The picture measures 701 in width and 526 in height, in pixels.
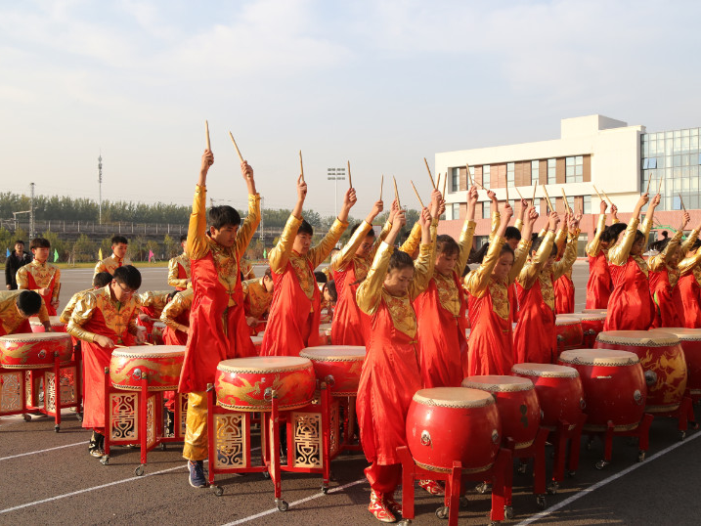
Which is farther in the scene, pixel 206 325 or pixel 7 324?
pixel 7 324

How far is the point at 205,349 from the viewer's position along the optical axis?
478 cm

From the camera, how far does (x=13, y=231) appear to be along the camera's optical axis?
51.5 meters

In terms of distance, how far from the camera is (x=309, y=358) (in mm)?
4915

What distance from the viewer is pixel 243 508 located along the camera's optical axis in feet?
14.3

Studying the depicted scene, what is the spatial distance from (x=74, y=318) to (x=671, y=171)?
159ft

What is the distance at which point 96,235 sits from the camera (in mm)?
56247

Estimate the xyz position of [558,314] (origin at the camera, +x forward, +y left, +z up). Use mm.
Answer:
(7795, -2436, -601)

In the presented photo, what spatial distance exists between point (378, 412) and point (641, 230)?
16.6ft

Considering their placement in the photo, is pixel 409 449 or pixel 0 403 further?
pixel 0 403

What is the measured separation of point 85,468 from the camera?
513 cm

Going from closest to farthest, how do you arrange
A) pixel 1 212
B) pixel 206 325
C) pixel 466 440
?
pixel 466 440 → pixel 206 325 → pixel 1 212

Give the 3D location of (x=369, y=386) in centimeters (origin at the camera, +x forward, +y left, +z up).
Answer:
(416, -12, -78)

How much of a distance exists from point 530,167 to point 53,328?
47.0m

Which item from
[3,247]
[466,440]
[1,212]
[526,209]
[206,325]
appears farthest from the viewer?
[1,212]

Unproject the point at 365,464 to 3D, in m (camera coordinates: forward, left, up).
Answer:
(5.37, -0.12, -1.64)

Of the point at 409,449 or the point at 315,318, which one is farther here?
the point at 315,318

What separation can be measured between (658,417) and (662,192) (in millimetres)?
45216

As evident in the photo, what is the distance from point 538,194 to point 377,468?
51.4 m

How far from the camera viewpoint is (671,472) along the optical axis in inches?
196

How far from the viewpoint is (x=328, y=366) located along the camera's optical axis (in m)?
4.83

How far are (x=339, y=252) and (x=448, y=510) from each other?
9.49ft

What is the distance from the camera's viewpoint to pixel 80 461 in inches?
209
